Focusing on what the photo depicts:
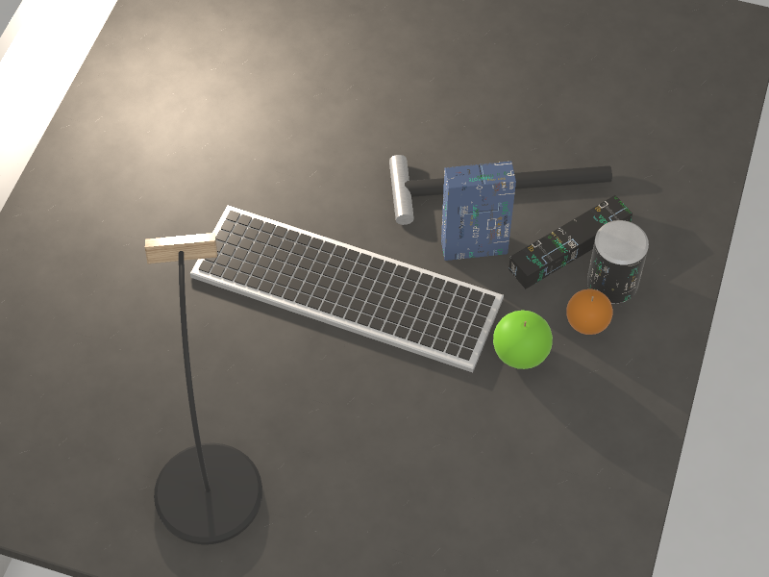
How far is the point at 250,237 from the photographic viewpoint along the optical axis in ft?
7.21

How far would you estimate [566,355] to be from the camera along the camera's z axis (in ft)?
6.92

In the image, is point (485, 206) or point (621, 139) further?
point (621, 139)

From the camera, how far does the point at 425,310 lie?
83.82 inches

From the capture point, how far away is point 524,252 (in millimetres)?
2157

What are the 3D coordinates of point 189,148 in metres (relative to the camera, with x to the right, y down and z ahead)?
(-0.299, -0.215, 2.306)

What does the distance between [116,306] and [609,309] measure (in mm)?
701

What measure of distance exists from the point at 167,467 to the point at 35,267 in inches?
15.64

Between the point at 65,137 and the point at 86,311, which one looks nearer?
the point at 86,311

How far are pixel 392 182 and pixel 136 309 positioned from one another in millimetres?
423

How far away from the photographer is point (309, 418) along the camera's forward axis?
2.06m

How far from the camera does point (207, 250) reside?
1.93m

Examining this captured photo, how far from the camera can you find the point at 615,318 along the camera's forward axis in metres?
2.14

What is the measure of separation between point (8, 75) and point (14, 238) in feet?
0.79

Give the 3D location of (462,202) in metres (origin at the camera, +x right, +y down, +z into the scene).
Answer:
(0.108, -0.119, 2.073)

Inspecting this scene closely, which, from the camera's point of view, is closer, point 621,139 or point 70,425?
point 70,425

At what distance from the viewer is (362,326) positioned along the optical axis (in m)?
2.12

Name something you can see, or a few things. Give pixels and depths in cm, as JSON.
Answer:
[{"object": "can", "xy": [617, 260], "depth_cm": 206.2}, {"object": "hammer", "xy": [524, 181], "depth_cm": 224.2}]
